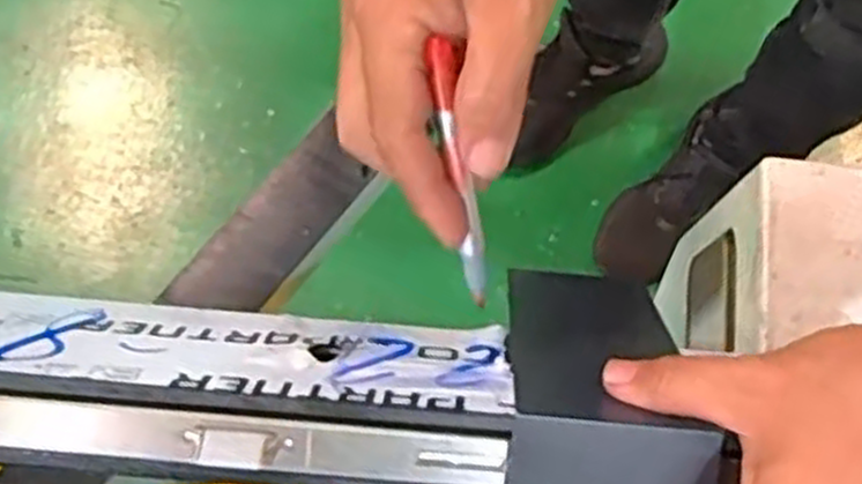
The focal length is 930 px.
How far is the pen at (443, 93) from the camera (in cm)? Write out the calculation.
Edges: (440, 35), (472, 299)
Actual size across the line of sight: about 10.0 cm
Size in the image = sqrt((472 - 440)^2 + (299 - 35)^2) = 266 px
Depth = focal length * actual size / size in the image = 930 * 10.0 / 266 = 35.0 cm
